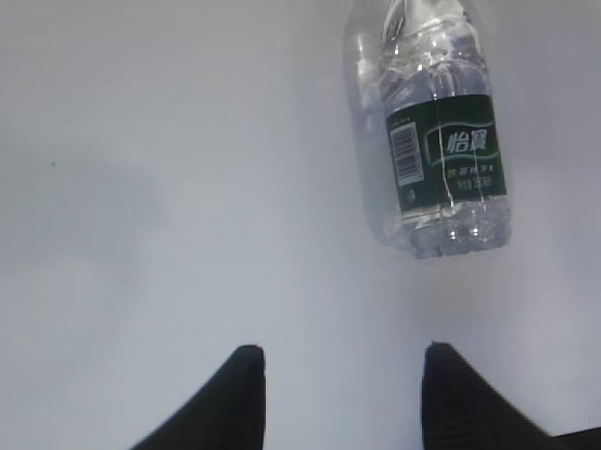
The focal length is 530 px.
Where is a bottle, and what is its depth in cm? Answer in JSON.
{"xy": [434, 71], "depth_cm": 27.9}
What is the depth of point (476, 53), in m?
0.285
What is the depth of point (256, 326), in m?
0.329
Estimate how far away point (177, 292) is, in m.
0.327
